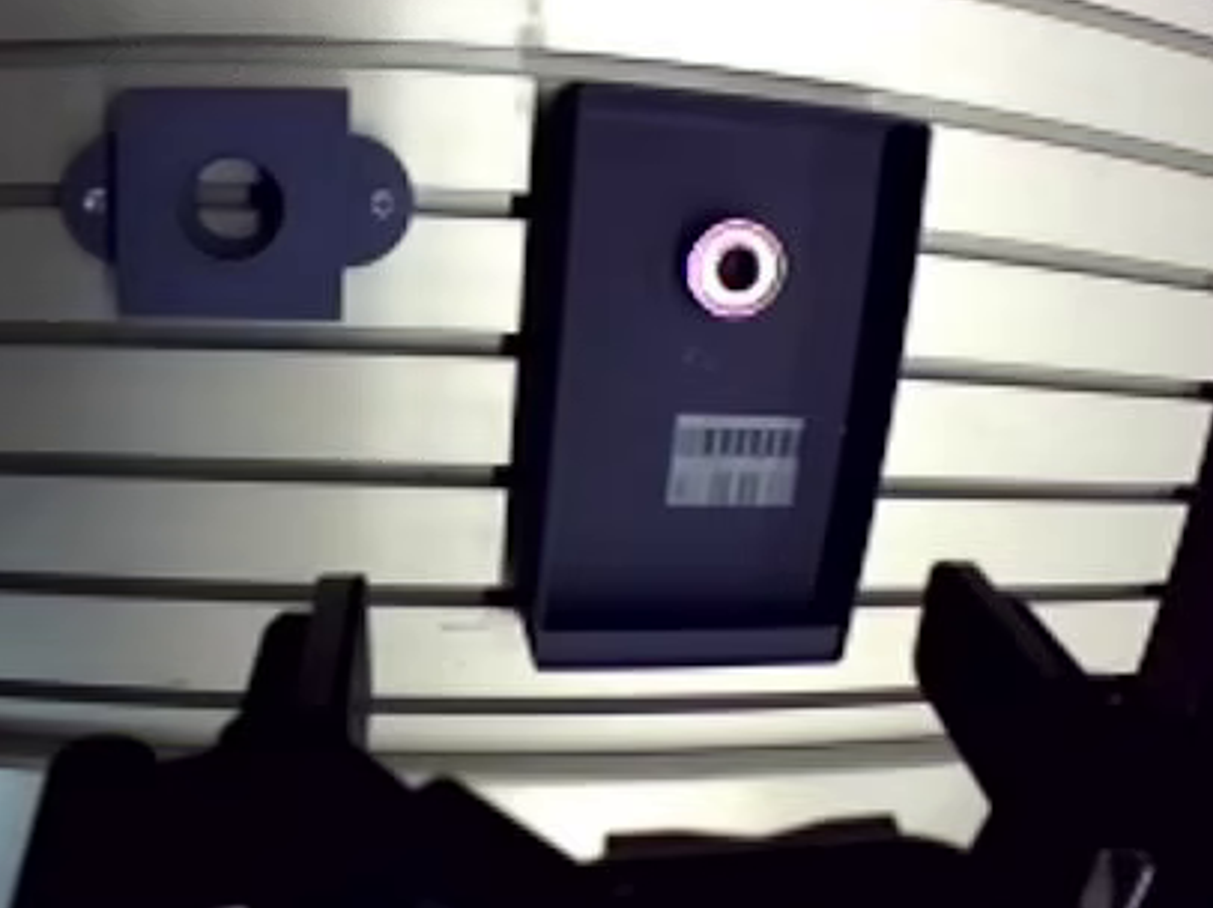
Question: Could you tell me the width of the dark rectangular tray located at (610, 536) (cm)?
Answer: 13.8 cm

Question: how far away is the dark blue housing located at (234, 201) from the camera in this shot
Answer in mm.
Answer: 373 mm

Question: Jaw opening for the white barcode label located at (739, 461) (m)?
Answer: 0.035 m

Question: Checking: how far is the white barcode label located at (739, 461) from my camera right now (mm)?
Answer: 421 mm

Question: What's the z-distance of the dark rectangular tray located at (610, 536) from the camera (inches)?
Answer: 16.8 in

